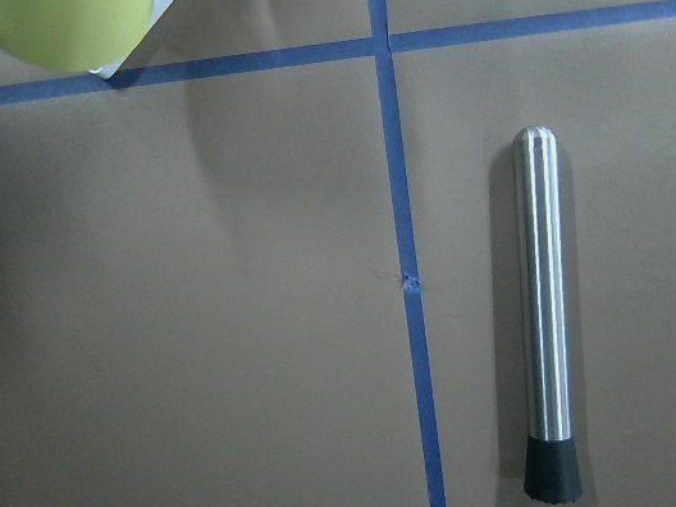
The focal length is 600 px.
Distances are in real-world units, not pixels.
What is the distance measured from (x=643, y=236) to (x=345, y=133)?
181 mm

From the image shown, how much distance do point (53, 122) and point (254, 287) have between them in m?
0.145

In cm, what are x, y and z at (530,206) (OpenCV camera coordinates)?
(10.6, -2.6, 32.5)

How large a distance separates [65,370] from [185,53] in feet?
0.638

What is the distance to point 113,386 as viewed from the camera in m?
0.350

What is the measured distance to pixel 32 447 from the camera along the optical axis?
353 mm

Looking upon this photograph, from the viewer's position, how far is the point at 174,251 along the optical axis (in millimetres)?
344

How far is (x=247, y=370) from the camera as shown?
348 mm

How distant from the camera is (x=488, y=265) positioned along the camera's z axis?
341mm

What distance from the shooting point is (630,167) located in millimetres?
336

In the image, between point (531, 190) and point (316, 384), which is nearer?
point (531, 190)

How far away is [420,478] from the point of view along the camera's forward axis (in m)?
0.351

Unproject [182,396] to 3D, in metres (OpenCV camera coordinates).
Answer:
(-0.091, 0.084, 0.350)

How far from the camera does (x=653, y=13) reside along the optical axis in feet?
1.082

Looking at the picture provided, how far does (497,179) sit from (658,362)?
0.145m

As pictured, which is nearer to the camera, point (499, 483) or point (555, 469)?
point (555, 469)

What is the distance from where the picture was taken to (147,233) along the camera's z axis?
34.3 cm

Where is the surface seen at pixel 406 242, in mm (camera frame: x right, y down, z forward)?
(39, -6, 341)

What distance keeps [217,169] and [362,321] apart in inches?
4.74

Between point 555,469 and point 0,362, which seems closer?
point 555,469

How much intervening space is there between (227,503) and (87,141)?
22.5cm
